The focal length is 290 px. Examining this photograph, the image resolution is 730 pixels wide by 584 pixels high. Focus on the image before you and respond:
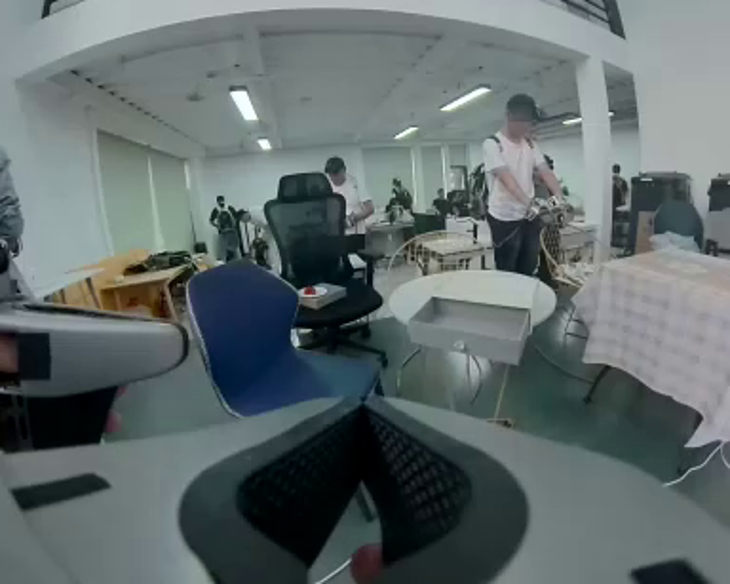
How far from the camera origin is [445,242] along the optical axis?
8.235 feet

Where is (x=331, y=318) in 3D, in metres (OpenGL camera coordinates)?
(-0.159, -0.129, -1.378)

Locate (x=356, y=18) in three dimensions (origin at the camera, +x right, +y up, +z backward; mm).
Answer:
(-77, 2013, -1585)

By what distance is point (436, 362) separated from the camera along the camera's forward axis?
5.489 ft

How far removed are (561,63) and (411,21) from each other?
8.413 feet

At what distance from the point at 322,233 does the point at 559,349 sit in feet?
5.423

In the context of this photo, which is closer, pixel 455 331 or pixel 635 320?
pixel 455 331

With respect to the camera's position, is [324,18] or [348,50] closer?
[324,18]

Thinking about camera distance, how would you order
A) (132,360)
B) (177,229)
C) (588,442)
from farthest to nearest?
(177,229) > (588,442) > (132,360)

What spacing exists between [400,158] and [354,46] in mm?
3151

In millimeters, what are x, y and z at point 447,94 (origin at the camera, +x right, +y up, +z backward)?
(1379, 3273, -4024)

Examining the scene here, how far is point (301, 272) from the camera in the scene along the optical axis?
1760mm

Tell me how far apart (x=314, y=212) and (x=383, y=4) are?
1633 mm

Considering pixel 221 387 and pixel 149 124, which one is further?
pixel 149 124

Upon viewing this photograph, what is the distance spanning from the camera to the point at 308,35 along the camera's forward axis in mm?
2102

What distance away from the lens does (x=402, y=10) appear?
1.524 m

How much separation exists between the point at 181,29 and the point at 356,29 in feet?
5.187

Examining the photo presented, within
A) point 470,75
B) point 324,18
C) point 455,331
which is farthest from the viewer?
point 470,75

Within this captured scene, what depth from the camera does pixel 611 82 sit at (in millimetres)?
2819

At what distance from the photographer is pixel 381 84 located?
3.557 meters

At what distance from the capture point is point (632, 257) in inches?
37.30

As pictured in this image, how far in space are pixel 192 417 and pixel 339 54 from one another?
3588 mm

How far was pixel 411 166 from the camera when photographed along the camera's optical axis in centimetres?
555.5
